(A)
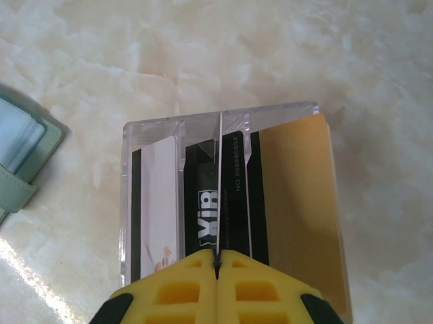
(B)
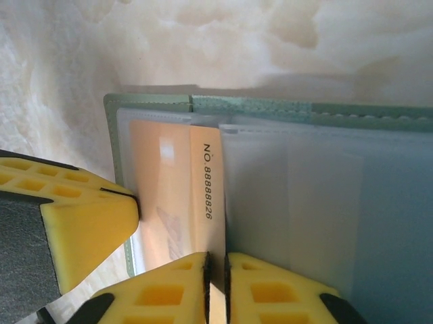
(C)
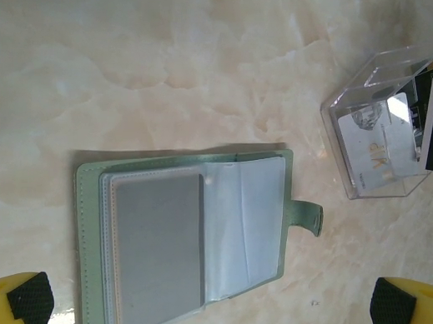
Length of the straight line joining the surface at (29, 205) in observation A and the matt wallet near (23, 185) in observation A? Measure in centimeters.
around 1.6 cm
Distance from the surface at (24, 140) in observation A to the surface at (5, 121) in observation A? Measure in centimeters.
around 2.0 cm
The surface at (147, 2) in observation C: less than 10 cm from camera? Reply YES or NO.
NO
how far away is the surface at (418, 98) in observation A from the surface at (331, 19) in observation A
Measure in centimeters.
around 8.7 cm
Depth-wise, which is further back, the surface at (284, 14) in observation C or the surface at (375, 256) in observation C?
the surface at (375, 256) in observation C
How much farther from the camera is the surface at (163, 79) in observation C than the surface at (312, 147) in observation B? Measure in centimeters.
11.6 cm
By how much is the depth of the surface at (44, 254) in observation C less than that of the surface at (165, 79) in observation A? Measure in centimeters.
4.5 cm
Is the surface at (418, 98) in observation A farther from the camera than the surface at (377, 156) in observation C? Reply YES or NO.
NO
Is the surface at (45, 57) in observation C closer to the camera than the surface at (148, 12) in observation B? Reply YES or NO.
NO
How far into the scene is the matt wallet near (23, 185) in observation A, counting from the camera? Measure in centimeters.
around 17.7 cm
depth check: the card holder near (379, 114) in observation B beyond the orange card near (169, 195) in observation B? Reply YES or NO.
NO
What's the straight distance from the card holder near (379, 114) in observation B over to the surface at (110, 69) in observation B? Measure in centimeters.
around 11.5 cm
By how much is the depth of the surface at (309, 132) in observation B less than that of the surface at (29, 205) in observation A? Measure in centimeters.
11.8 cm
